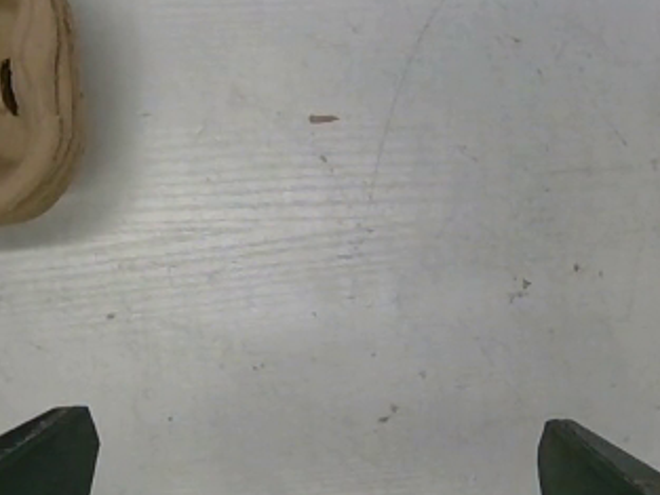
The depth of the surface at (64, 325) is 0.353 meters.
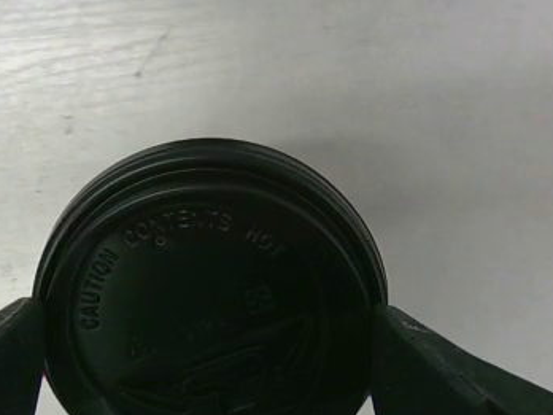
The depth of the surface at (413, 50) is 0.260 meters.
